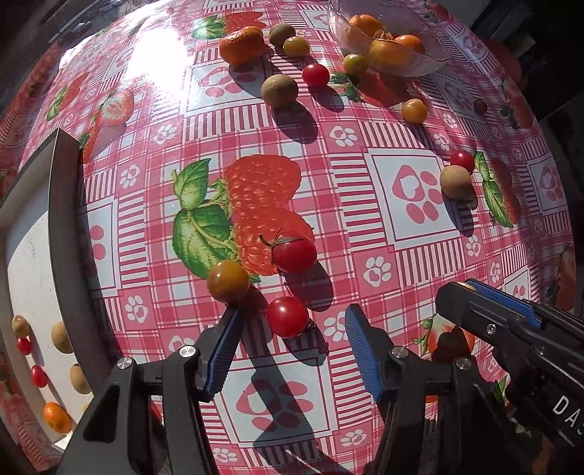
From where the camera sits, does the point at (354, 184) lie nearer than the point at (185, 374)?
No
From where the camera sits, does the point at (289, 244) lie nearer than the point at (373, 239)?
Yes
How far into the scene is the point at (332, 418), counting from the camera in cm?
12.0 cm
